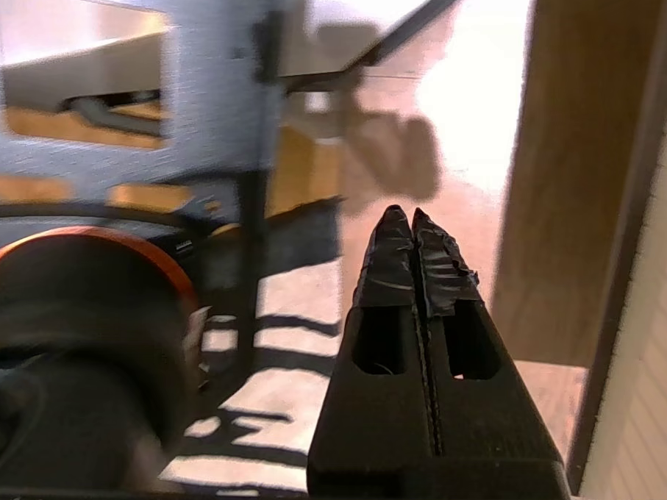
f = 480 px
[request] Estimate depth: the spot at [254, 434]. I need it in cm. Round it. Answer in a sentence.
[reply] The distance from the camera to the spot at [254, 434] is 79 cm.
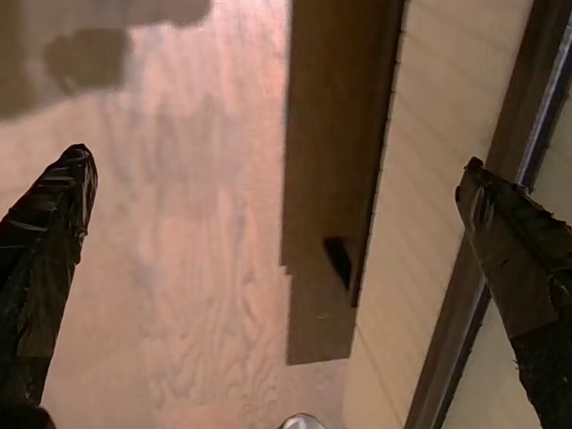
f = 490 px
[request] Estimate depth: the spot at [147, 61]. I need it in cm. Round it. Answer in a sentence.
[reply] The distance from the camera to the spot at [147, 61] is 42 cm.
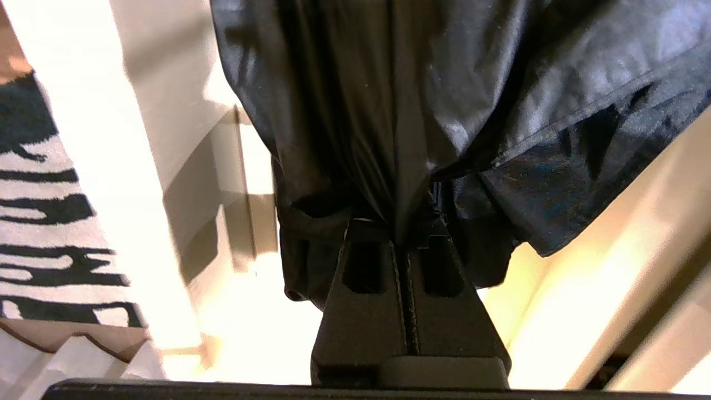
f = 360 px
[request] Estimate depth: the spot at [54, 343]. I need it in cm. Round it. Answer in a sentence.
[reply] The distance from the camera to the spot at [54, 343] is 86 cm.
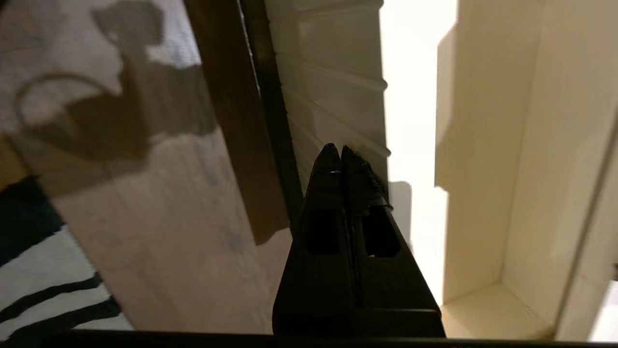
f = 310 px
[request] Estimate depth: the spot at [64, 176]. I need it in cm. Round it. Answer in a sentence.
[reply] The distance from the camera to the spot at [64, 176] is 45 cm.
